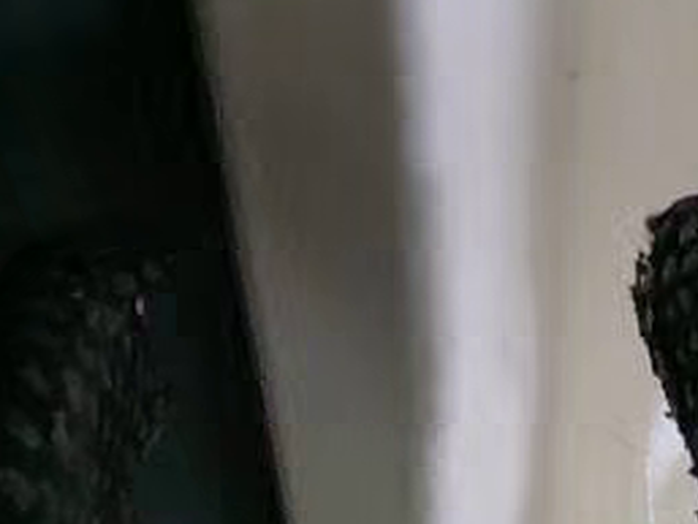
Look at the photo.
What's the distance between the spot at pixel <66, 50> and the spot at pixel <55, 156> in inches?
Roughly 0.5 inches

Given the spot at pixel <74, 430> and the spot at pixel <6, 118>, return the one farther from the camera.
The spot at pixel <6, 118>

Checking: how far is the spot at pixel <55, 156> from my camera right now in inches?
Roughly 4.5 inches

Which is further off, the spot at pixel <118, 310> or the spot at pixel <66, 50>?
The spot at pixel <66, 50>

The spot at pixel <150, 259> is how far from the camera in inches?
Roughly 3.6 inches

